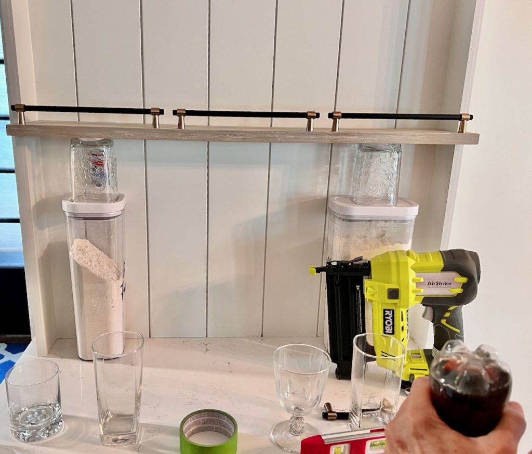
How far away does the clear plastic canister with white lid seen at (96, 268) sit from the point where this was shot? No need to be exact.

~1.3 m

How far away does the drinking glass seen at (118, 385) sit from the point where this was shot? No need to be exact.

~1.1 m

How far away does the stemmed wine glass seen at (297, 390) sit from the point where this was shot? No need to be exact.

~1.1 m

